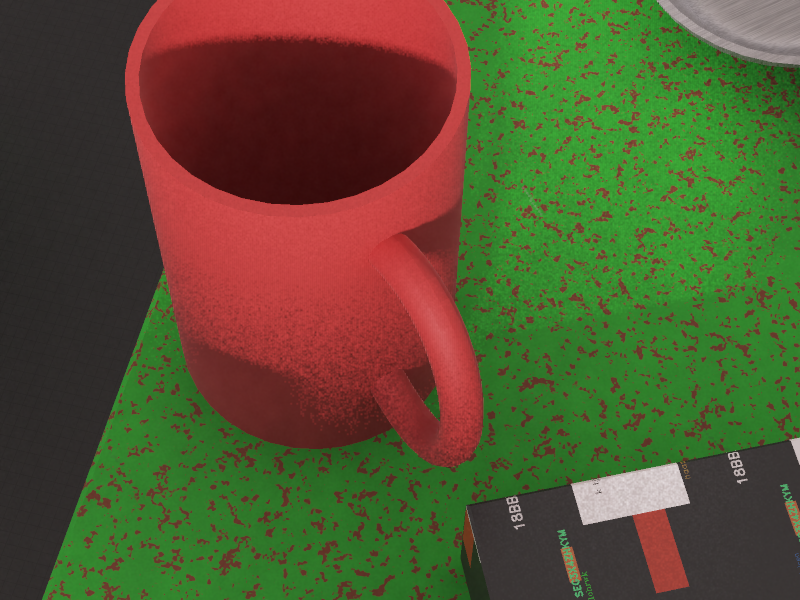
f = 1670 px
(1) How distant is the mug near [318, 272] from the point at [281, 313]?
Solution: 2.0 centimetres.
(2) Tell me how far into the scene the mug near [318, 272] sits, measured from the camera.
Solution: 36.5 centimetres.
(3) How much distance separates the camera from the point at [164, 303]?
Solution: 46.6 centimetres.
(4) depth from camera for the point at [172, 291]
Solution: 41.4 centimetres.
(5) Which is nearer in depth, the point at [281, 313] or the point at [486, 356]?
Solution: The point at [281, 313].
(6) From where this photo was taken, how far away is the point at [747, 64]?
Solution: 50.9 centimetres.
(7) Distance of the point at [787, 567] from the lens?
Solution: 39.0 centimetres.
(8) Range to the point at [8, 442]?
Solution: 140.3 centimetres.
